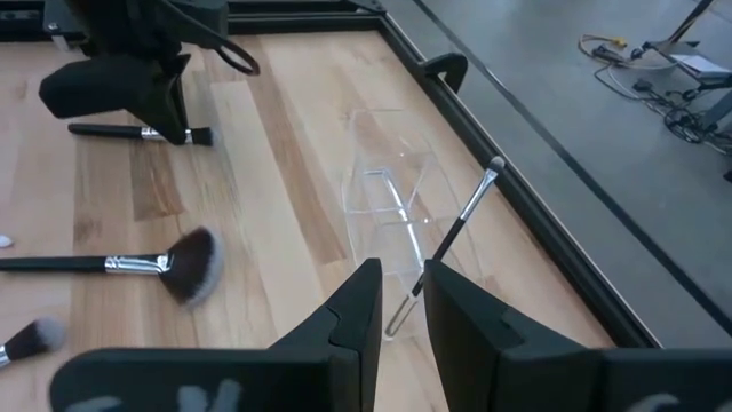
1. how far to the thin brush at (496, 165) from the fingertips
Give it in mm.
Looks like 180 millimetres.
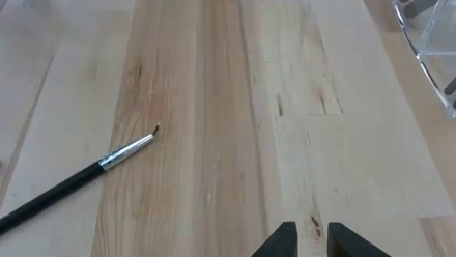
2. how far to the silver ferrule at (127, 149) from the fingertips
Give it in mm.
Looks like 114 millimetres.
